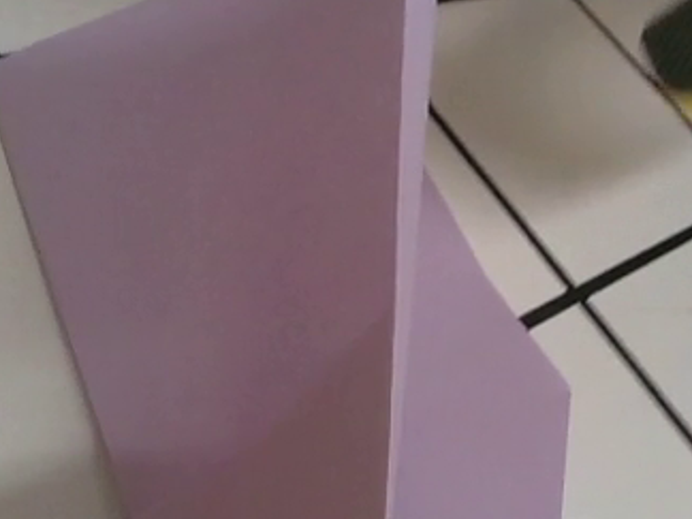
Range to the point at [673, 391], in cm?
20
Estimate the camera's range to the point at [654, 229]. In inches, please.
9
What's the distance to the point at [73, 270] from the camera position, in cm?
16
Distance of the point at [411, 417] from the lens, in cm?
17
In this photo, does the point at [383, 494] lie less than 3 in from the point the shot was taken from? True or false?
False
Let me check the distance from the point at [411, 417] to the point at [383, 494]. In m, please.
0.02
